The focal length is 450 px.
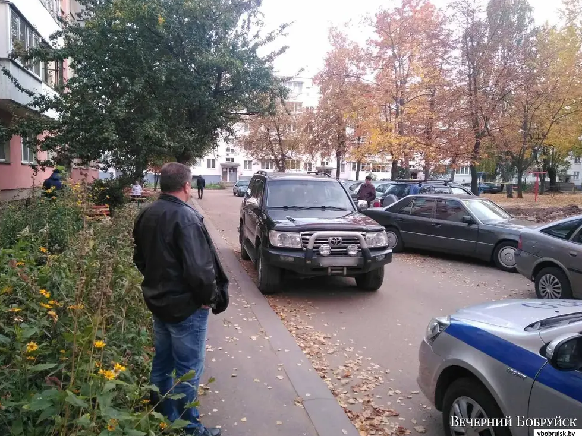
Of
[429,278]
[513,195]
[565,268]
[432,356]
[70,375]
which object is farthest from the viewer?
[513,195]

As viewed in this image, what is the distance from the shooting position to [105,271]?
10.7 feet

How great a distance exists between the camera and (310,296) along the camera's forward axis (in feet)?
24.1

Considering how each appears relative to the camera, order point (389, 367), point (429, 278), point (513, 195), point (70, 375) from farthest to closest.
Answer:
point (513, 195) → point (429, 278) → point (389, 367) → point (70, 375)

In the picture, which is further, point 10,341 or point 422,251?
point 422,251

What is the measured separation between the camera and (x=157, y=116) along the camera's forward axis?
12643mm

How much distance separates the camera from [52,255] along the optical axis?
456cm

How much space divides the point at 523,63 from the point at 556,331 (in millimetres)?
18526

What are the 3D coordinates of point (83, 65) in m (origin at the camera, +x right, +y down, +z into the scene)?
(-5.89, -4.33, 12.73)

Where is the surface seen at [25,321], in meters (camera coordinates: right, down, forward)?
(-2.04, 0.79, 3.44)

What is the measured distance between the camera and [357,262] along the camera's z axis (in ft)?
22.3

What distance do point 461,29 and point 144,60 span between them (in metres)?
13.0

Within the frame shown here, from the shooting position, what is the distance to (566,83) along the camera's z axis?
70.1 feet

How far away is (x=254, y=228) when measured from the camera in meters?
8.28

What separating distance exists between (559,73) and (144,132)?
19.3 metres

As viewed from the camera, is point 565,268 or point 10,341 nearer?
point 10,341

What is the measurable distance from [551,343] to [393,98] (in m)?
21.8

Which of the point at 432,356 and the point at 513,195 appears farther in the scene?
the point at 513,195

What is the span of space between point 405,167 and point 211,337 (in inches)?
858

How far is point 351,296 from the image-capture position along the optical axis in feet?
24.2

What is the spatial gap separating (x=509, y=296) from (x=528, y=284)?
116 cm

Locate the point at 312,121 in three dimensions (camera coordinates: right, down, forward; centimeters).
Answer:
(158, -695, 3246)

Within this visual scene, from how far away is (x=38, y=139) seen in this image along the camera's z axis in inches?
493
